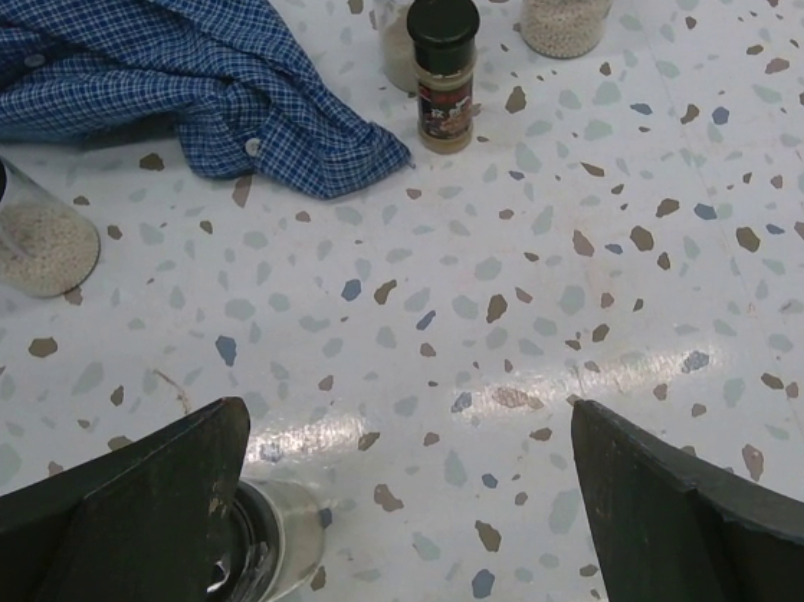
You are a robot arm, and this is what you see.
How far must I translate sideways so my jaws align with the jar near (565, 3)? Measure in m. right 0.098
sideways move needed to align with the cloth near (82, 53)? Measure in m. left 0.235
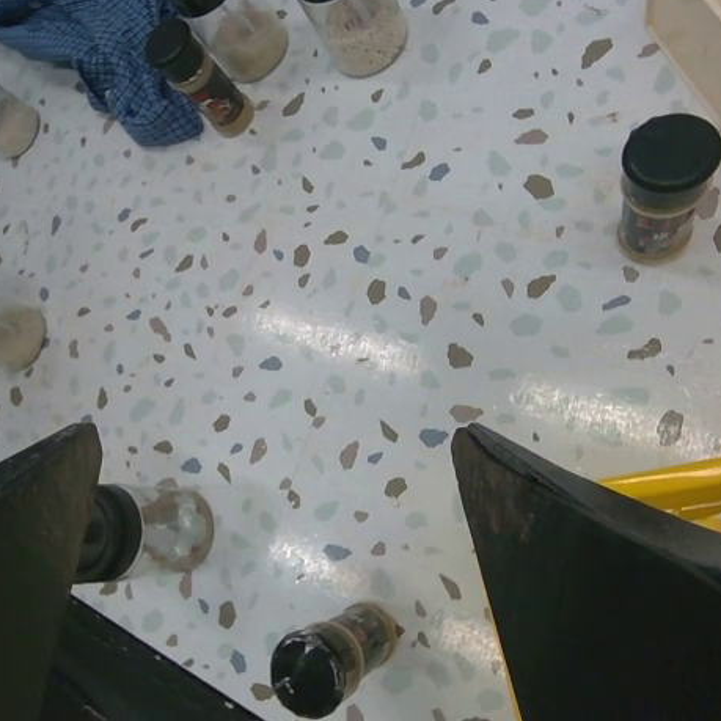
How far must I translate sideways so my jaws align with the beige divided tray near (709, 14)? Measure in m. right 0.232
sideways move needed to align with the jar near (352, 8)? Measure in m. right 0.052
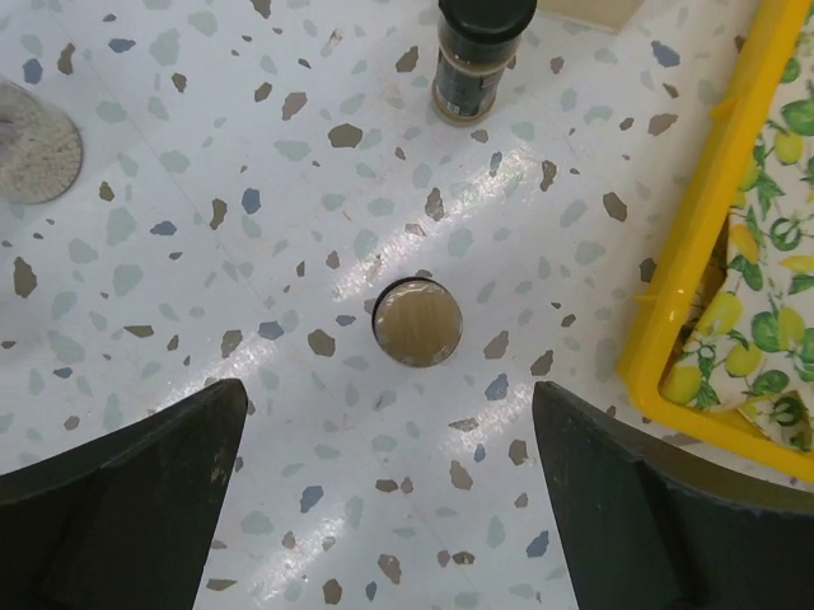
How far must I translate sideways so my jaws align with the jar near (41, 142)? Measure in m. left 0.197
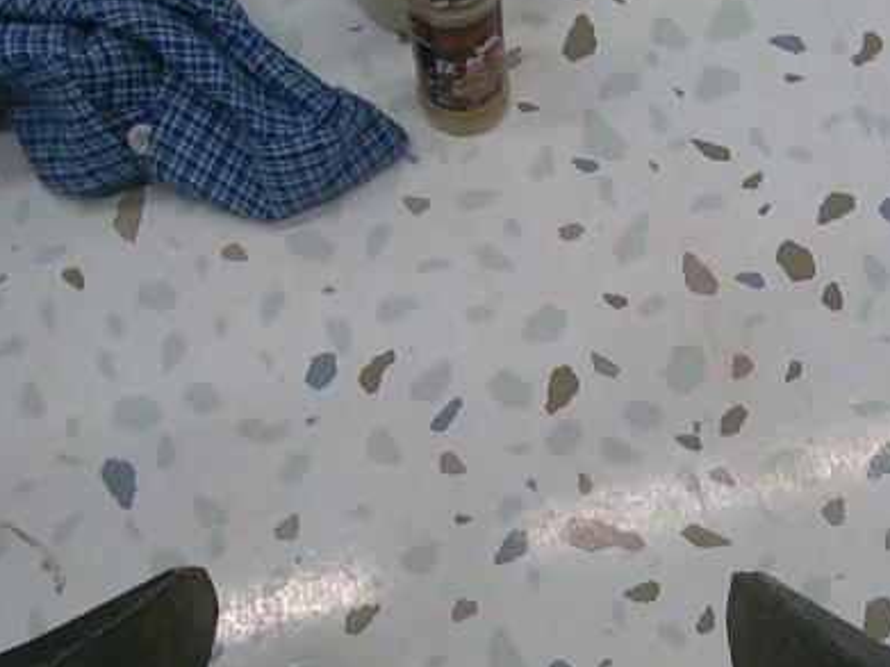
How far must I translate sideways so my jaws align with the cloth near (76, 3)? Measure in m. left 0.155
